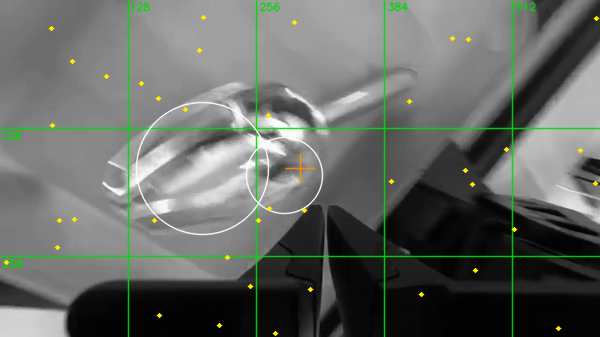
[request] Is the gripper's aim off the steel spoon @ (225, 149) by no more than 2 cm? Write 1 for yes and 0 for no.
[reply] 0
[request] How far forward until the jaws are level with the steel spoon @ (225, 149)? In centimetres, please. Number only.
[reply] 4.8
